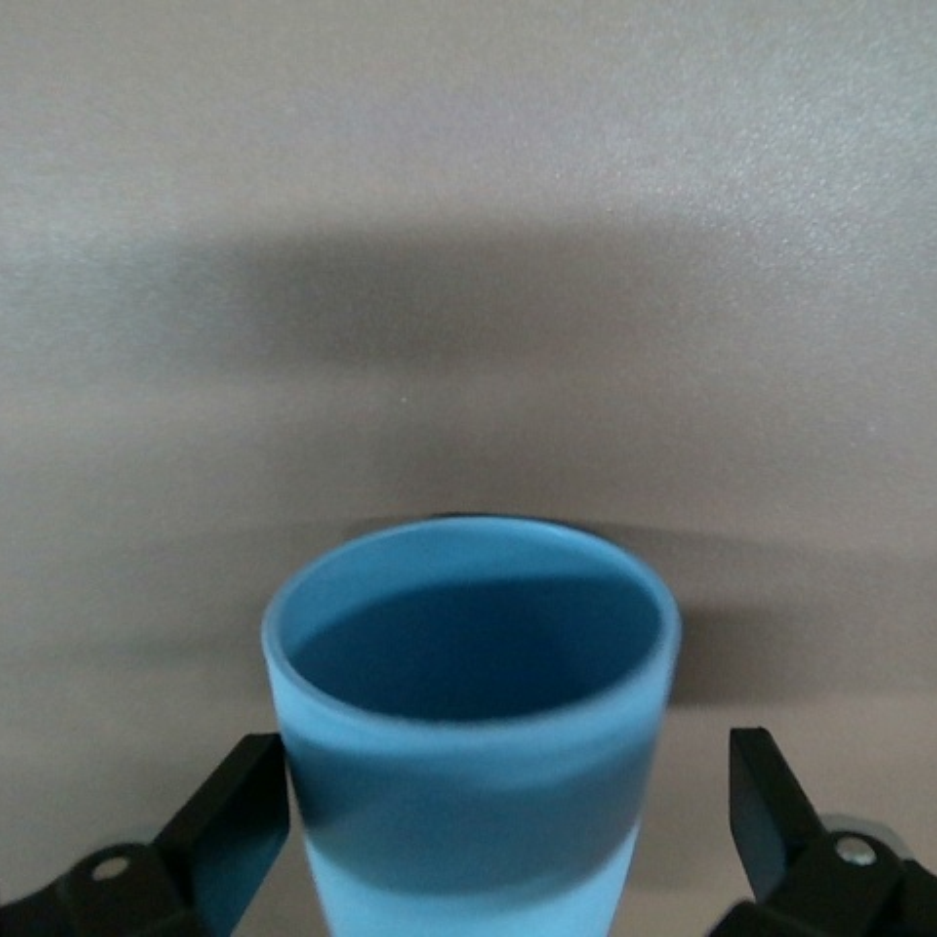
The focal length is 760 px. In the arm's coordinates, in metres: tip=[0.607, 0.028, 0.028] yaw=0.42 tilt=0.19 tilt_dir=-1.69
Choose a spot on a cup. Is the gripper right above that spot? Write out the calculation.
Cup: pixel (467, 779)
Spot straight below the gripper: (509, 746)
Error right in the image: about 0.001 m
Error up in the image: about 0.024 m (measured in the arm's xy plane; from this camera angle, the point appears below the landing spot)
Image right, in the arm's axes = (cos(yaw), sin(yaw)) = (cos(0.42), sin(0.42)) = (0.913, 0.408)
Image up, in the arm's axes = (-sin(yaw), cos(yaw)) = (-0.408, 0.913)
Move = error right * image right + error up * image up = 0.001 * (0.913, 0.408) + 0.024 * (-0.408, 0.913) = (-0.009, 0.022) m
Target = tip + move = (0.607, 0.028) + (-0.009, 0.022) = (0.598, 0.050) m
Length of the move = sqrt((-0.009)^2 + 0.022^2) = 0.024 m
Lined up (within 0.02 m)? 0.024 >= 0.02, so no
